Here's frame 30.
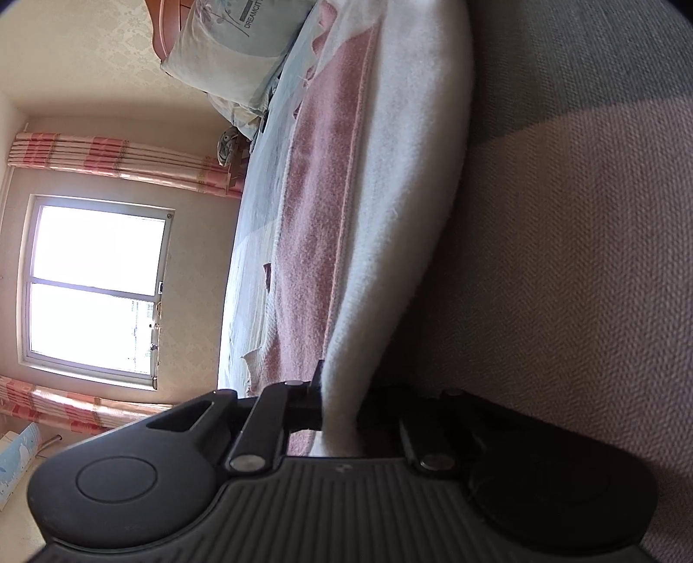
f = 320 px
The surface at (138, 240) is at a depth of 7.4ft.
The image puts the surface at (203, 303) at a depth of 7.6ft.
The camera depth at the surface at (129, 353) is 7.4ft.
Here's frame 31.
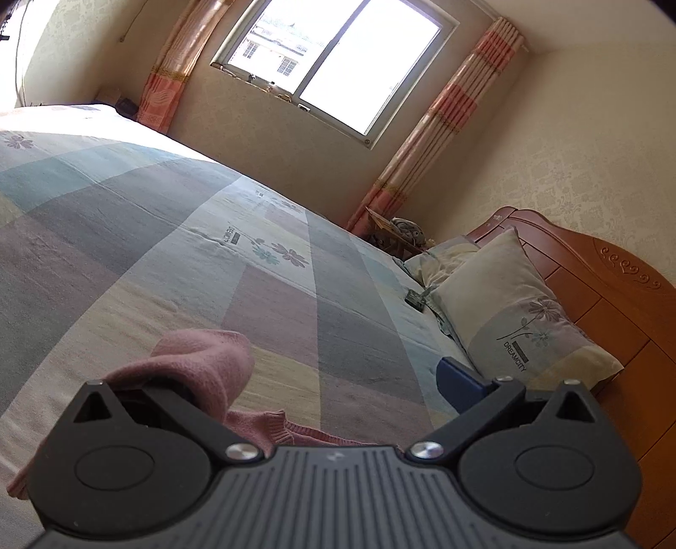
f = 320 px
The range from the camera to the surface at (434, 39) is 6.1ft.
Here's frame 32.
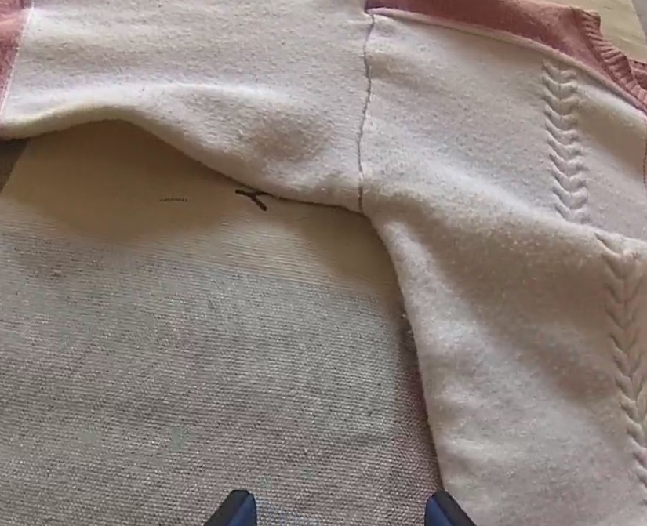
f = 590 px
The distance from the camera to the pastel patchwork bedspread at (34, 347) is 0.6ft.
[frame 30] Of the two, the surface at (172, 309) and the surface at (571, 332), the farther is the surface at (172, 309).
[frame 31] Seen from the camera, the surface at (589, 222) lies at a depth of 3.5ft.
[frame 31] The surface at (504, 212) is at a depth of 5.0ft.
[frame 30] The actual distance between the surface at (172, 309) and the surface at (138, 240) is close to 2.1ft.
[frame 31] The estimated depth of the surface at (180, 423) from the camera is 0.2ft.
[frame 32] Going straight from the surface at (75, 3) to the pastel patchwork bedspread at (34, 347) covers 0.6ft.
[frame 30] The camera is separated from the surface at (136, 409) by 6.9ft.
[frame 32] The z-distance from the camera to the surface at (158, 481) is 0.6ft.
